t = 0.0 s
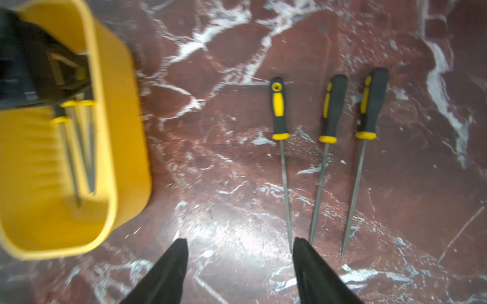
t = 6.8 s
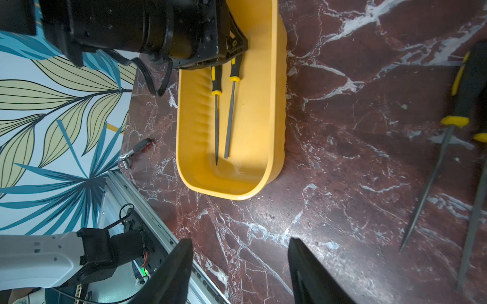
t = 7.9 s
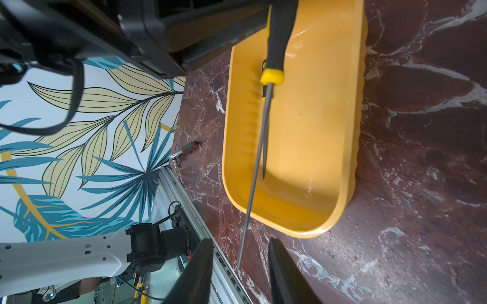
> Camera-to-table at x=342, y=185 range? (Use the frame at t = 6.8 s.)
Somewhere near 193 mm.
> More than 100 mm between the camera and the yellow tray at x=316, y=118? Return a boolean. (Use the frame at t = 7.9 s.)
True
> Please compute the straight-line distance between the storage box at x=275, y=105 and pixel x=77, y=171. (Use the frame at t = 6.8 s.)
670 mm
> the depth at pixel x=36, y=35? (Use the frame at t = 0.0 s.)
154 mm.
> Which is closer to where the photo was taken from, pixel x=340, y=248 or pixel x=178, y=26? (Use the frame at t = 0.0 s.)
Closer: pixel x=340, y=248
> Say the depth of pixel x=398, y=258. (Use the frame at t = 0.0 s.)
It's roughly 166 mm from the lens.
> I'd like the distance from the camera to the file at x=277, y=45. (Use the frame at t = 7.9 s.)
I'd estimate 96 mm.
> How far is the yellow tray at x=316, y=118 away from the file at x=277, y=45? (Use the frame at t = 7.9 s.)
Around 141 mm.
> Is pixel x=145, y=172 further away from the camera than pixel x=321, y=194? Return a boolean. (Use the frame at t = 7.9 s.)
True
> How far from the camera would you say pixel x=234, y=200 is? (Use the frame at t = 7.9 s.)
About 228 mm.
